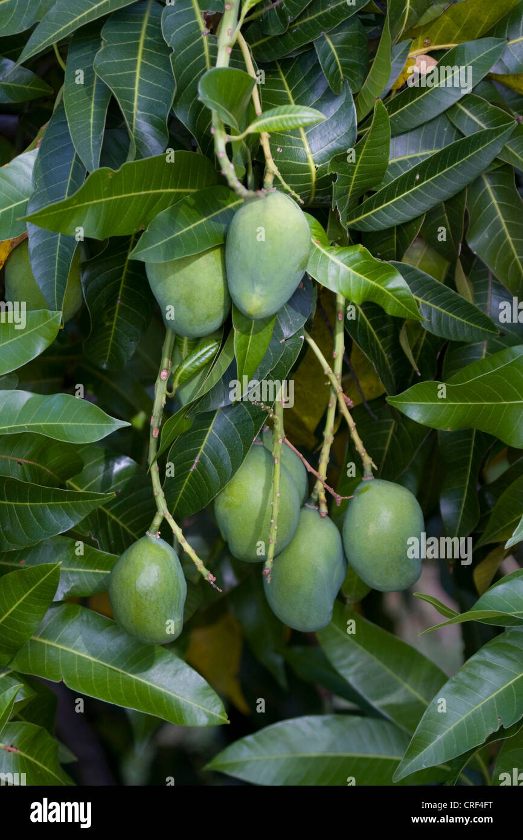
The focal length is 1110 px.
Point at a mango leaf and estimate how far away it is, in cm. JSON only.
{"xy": [116, 668], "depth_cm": 95.7}
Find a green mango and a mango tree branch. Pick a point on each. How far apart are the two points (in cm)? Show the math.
Green mango: pixel (265, 253), depth ≈ 79.0 cm
Mango tree branch: pixel (154, 466), depth ≈ 90.4 cm
Difference across the image ≈ 18.1 cm
Depth difference = 90.4 - 79.0 = 11.4 cm
Distance = √(difference across the image² + depth difference²) = √(18.1² + 11.4²) = 21.4 cm
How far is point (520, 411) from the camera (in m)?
0.91
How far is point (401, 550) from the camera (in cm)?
93.6
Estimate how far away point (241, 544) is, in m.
0.92
